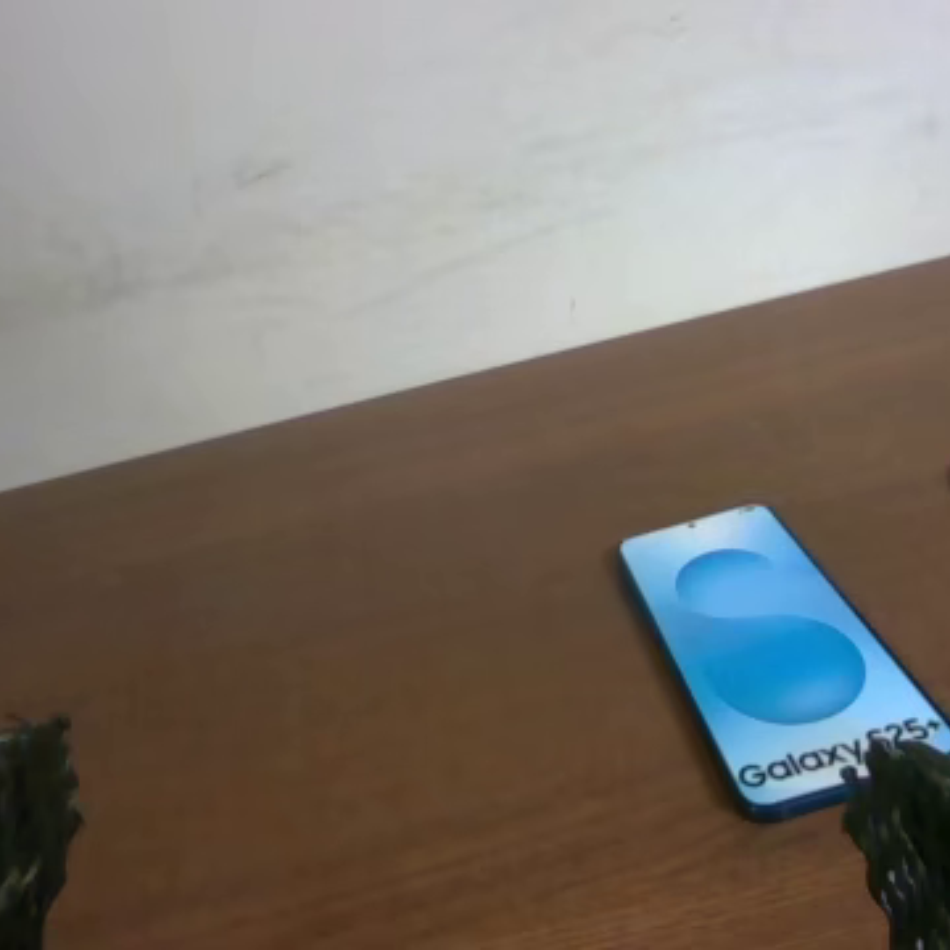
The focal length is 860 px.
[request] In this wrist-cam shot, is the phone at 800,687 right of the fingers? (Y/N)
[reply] Y.
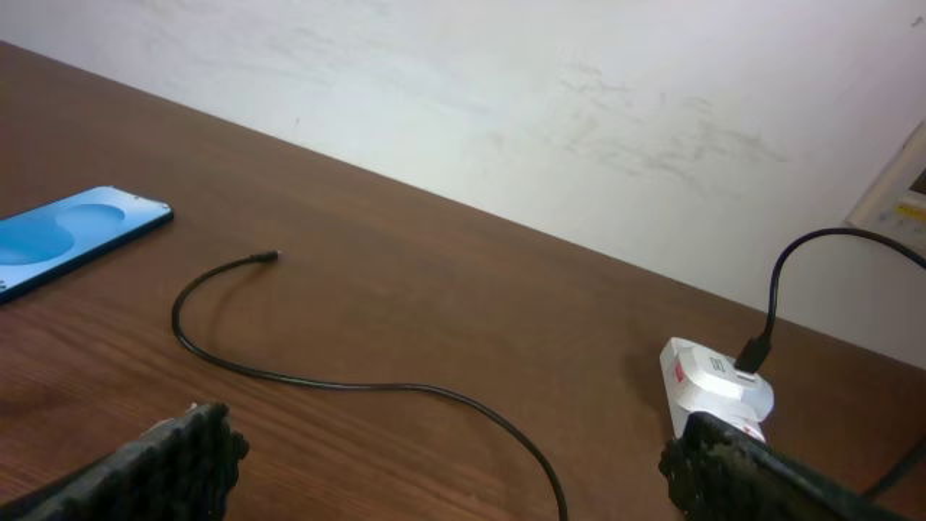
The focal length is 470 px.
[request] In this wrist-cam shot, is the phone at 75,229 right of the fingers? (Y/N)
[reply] N.
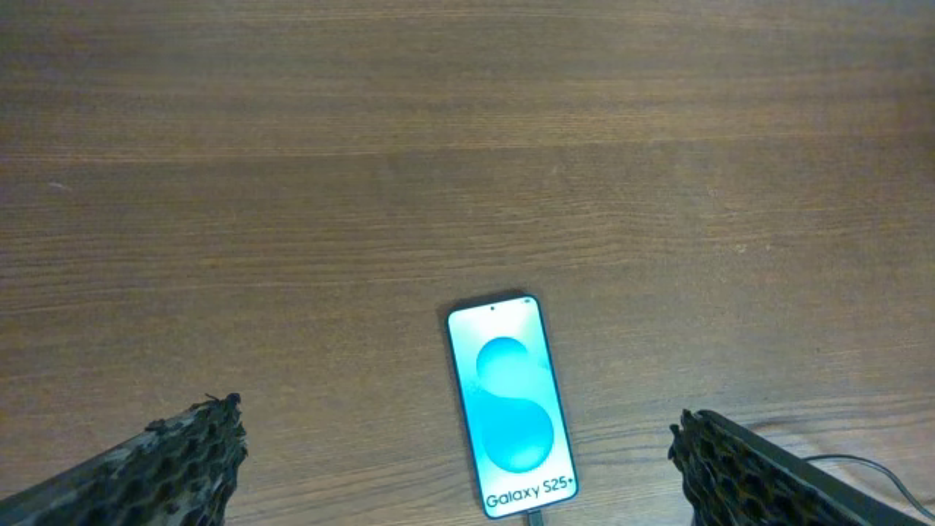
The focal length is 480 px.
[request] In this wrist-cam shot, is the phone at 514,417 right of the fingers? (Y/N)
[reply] Y.
